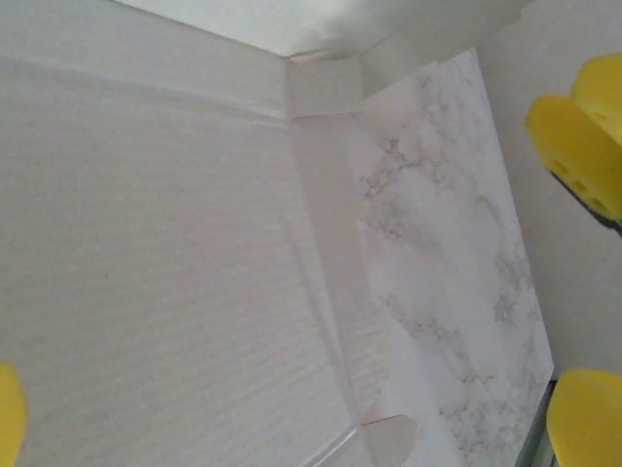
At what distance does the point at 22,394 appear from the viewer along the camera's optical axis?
0.302 feet

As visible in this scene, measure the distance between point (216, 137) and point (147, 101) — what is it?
0.098ft

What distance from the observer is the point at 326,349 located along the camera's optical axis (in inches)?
8.35

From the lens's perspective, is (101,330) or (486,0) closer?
(101,330)

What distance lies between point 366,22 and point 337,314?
0.122 meters

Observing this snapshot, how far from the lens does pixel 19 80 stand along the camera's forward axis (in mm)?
123

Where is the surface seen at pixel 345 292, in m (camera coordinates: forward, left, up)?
(0.235, -0.015, -0.026)

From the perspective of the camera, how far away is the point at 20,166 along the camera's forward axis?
0.119 m

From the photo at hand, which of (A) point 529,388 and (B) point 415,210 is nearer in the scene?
(B) point 415,210

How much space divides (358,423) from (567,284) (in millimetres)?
490

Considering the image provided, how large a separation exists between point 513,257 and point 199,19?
42.9cm

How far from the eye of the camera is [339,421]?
209mm

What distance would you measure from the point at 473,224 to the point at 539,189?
24.1 centimetres

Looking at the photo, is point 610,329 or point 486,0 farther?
point 610,329

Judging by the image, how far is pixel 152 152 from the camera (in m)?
0.154

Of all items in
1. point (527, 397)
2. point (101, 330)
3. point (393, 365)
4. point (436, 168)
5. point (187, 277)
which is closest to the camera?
point (101, 330)

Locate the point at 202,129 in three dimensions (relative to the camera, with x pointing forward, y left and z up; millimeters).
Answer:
(176, 37, 35)

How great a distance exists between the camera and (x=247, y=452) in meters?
0.162

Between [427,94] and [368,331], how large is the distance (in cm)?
22.3

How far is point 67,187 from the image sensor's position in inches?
5.05

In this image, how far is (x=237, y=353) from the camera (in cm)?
16.8

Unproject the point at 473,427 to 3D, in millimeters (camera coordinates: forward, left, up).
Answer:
(333, -101, -121)

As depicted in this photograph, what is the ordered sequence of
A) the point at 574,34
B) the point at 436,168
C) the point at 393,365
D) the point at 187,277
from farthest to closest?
the point at 574,34
the point at 436,168
the point at 393,365
the point at 187,277
